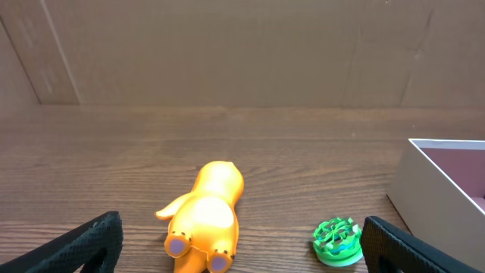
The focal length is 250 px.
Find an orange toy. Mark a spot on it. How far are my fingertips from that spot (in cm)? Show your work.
Where the fingertips would meet: at (241, 224), depth ≈ 9.5 cm
Orange toy: at (201, 242), depth ≈ 21.7 cm
Ahead = object depth - fingertip depth = 21.7 - 9.5 = 12.2 cm
Right of the fingertips ≈ -3.7 cm
Down from the fingertips ≈ 5.9 cm
Total distance = √(ahead² + right² + down²) = √(12.2² + (-3.7)² + 5.9²) = 14.0 cm
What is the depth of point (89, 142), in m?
0.469
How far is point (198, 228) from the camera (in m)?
0.218
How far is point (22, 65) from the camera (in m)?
0.582
